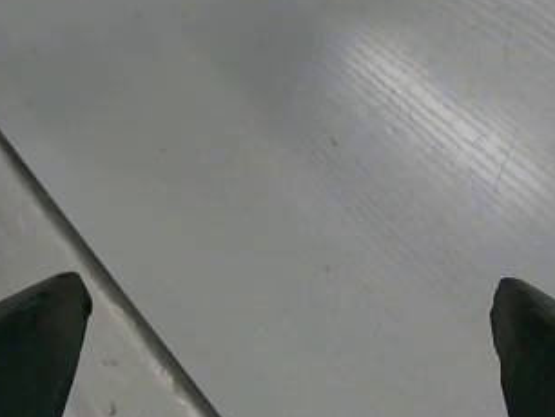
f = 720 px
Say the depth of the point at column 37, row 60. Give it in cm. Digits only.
55.3

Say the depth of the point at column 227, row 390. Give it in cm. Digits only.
45.2

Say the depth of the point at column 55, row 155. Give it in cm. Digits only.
55.0

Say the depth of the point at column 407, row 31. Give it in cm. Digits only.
34.0

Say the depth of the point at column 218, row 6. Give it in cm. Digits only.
42.0

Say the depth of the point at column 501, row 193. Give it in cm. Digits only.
31.7

